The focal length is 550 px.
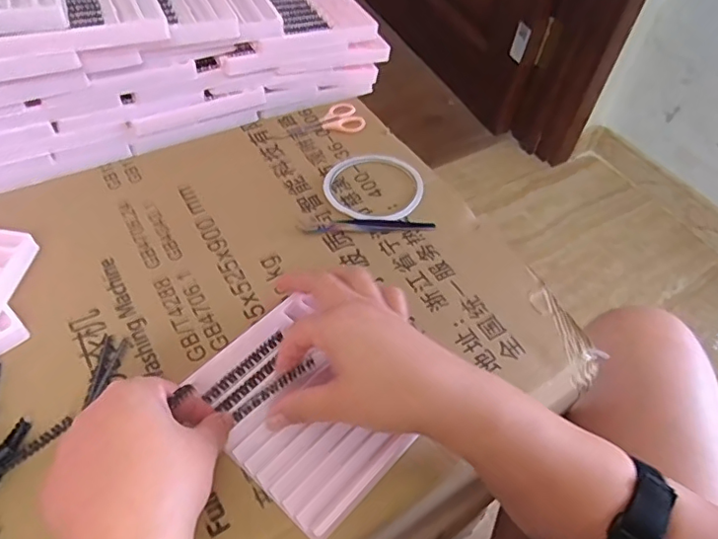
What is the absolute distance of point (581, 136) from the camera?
1494 millimetres

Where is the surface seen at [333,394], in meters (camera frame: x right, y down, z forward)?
(-0.016, 0.078, 0.348)

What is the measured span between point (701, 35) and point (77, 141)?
4.190 ft

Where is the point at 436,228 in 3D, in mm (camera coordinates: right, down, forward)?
(71, -37, 507)

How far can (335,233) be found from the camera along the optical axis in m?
0.500

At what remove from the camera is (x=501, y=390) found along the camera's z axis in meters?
0.339

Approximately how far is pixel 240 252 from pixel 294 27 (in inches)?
9.74

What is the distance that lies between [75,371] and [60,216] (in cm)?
16.4

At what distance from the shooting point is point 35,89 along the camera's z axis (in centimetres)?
45.2

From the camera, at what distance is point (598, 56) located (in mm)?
1298

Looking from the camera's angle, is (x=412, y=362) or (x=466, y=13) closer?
(x=412, y=362)

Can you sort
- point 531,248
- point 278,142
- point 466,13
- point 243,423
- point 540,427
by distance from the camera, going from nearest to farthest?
point 540,427 → point 243,423 → point 278,142 → point 531,248 → point 466,13

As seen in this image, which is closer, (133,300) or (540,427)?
(540,427)

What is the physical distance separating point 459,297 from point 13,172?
1.346 feet

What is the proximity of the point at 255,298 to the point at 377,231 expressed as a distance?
0.416 feet

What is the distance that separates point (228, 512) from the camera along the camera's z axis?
350mm

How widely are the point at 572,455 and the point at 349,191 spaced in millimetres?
312

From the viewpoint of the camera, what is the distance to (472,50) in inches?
60.02

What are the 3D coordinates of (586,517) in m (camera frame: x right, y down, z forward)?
(0.125, 0.137, 0.305)

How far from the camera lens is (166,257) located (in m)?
0.473

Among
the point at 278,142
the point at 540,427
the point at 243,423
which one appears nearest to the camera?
the point at 540,427

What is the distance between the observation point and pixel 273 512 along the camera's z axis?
1.151 ft
